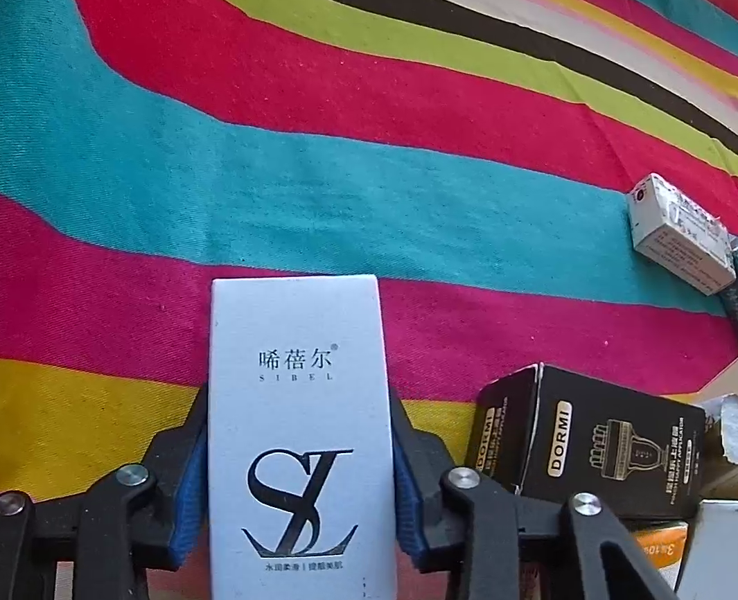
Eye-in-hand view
1. which one closer to camera, point x=475, y=245 or point x=222, y=539?
point x=222, y=539
2. Is point x=14, y=463 less than 20 cm away from where the picture was taken? Yes or no?
Yes.
3. Guess how far point x=259, y=204 is from the lens. Use centimetres.
14.9
4. Point x=554, y=325 is how far from the camera? Use centimetres.
15.6
5. Point x=40, y=197 and point x=628, y=299: which one is nearer to the camera?
point x=40, y=197
